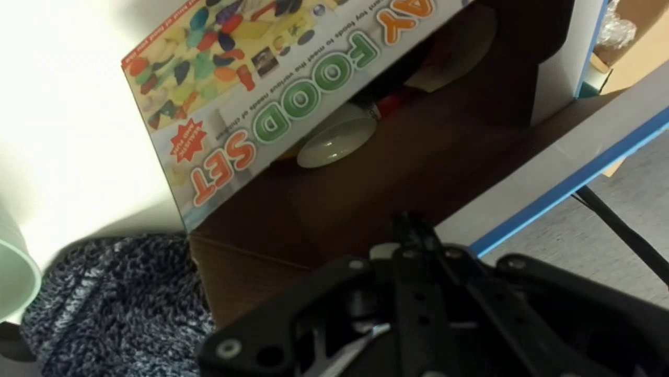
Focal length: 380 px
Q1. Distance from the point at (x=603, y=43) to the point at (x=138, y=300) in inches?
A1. 22

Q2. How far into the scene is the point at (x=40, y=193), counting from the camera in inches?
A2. 15

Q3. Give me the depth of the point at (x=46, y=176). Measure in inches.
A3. 15

